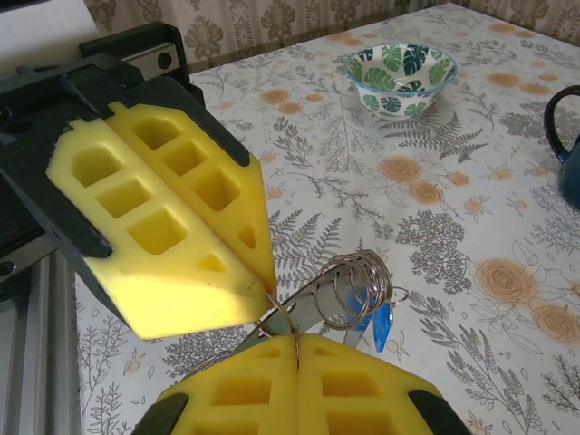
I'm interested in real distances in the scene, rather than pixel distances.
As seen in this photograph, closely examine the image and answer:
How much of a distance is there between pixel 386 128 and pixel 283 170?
0.137 metres

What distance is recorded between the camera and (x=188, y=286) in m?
0.077

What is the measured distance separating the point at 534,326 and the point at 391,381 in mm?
233

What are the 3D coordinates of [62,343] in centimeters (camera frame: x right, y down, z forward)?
(-17.6, 9.7, 26.9)

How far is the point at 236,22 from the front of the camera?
0.617 m

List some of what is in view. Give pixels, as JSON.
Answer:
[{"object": "keyring", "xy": [358, 285]}, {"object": "blue key", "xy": [381, 329]}]

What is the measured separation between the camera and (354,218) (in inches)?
12.69

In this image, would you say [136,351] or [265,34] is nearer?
[136,351]

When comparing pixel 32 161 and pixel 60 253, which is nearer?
pixel 32 161

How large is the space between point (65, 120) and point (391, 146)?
34.6 cm

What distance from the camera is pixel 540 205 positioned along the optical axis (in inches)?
12.33

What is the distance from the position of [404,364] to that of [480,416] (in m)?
0.050

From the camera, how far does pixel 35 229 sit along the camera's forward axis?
4.57 inches

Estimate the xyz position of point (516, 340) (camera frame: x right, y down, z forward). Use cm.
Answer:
(15.1, 8.3, 23.6)

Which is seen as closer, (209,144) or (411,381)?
(411,381)

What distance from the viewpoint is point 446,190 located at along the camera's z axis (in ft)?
1.103

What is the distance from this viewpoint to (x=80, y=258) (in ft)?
0.250

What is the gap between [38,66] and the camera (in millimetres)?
116
